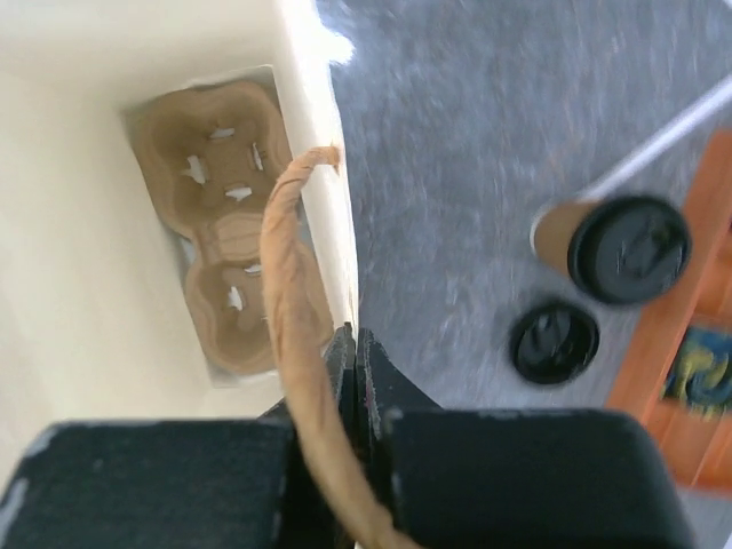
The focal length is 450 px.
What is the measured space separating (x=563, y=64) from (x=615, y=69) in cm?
5.0

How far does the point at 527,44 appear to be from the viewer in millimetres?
371

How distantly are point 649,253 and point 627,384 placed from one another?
0.636 ft

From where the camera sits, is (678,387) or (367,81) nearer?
(367,81)

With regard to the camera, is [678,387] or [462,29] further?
[678,387]

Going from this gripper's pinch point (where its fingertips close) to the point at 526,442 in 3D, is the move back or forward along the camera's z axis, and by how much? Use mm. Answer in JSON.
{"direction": "back", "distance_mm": 116}

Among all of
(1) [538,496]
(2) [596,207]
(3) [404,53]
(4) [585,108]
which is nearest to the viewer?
(1) [538,496]

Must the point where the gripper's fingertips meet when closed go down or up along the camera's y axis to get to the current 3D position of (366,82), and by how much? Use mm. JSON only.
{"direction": "up", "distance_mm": 176}

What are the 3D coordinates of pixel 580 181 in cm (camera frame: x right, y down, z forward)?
(19.8, -8.6, 40.7)

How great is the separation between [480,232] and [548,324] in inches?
4.55

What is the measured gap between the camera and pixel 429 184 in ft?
1.27

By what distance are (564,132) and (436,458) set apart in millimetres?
425

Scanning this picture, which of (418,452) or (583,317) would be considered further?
(583,317)

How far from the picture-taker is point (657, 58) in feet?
1.28

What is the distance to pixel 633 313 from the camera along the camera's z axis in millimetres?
449

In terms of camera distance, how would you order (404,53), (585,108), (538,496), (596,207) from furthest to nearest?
1. (585,108)
2. (404,53)
3. (596,207)
4. (538,496)

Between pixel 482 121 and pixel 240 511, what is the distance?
0.40 metres

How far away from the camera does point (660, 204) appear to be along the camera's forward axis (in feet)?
1.01

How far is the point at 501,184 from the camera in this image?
1.302 feet

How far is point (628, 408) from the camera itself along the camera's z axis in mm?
440

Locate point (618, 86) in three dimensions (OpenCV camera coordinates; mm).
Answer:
(225, -167, 391)

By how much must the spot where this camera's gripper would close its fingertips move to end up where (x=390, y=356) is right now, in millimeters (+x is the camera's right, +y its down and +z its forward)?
(27, 55, 272)

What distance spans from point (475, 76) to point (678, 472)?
45.4cm

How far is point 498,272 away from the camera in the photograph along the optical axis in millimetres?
417

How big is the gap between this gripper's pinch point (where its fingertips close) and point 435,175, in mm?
268

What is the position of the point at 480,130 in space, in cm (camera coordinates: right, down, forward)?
(10.0, -12.4, 38.3)

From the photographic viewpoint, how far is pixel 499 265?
0.41 m
